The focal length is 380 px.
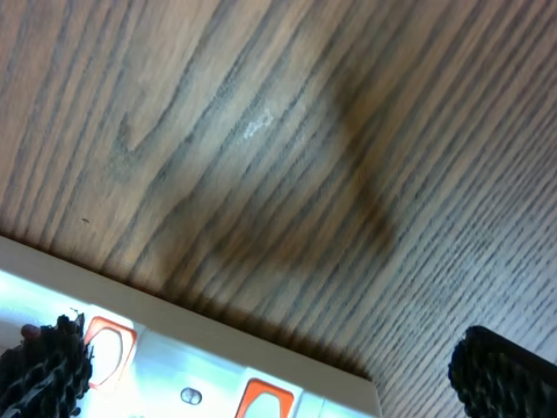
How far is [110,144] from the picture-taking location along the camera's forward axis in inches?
5.00

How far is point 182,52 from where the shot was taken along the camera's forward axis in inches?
4.61

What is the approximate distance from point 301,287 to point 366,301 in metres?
0.023

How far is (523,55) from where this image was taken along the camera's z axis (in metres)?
0.107

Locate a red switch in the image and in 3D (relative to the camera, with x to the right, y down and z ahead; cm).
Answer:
(110,346), at (-5.3, 4.4, 12.0)

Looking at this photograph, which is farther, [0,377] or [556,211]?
[556,211]

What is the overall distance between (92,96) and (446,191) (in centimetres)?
11.9

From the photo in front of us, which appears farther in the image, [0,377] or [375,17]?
[375,17]

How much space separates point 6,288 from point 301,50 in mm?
120

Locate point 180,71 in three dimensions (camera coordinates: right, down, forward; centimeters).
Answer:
(-3.1, -4.3, 11.9)

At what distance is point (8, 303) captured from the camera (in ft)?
0.395

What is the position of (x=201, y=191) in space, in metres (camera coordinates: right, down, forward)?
(-0.026, -0.006, 0.128)

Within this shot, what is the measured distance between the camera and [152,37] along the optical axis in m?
0.117

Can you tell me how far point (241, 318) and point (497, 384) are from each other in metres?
0.084

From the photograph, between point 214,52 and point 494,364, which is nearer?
point 494,364

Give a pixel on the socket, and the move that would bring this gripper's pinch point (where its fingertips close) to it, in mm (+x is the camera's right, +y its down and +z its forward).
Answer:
(179,347), offset (-32, 10, 25)

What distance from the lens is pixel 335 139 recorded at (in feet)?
0.391

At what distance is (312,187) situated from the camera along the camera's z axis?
0.124 metres

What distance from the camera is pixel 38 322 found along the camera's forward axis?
0.120 metres
